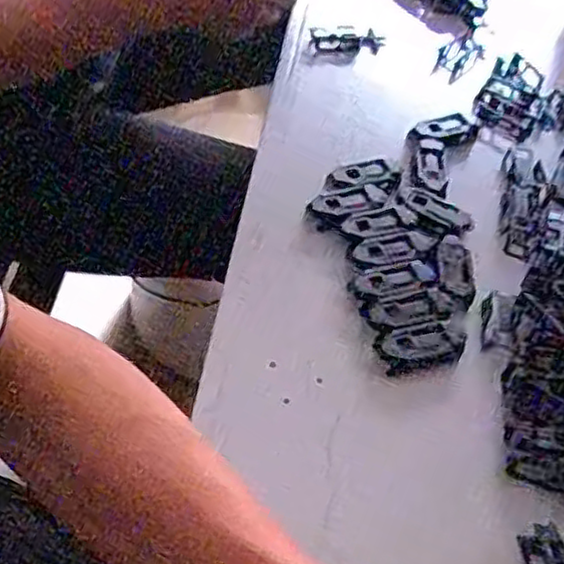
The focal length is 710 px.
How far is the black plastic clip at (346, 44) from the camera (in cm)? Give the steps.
Opposite edges: (308, 38), (384, 44)
True size ≈ 6.2 cm
Apparent size = sqrt((384 - 308)^2 + (44 - 38)^2) = 76 px
Depth = focal length * true size / apparent size = 710 * 6.2 / 76 = 57.9 cm
